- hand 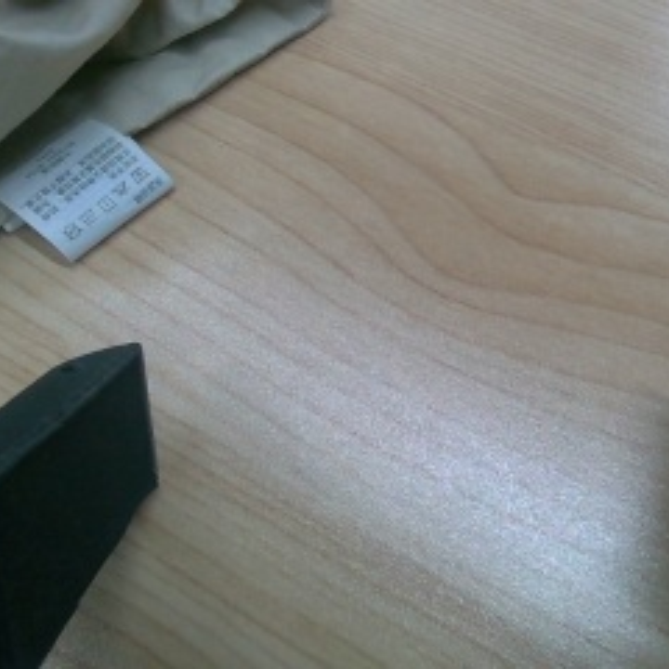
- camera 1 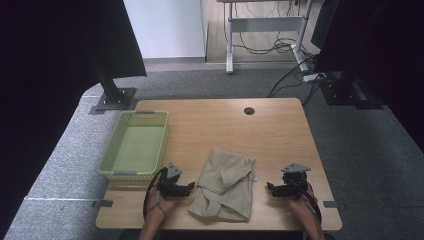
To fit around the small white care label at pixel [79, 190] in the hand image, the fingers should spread 3 cm.
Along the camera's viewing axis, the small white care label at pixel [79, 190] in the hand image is 12 cm out.
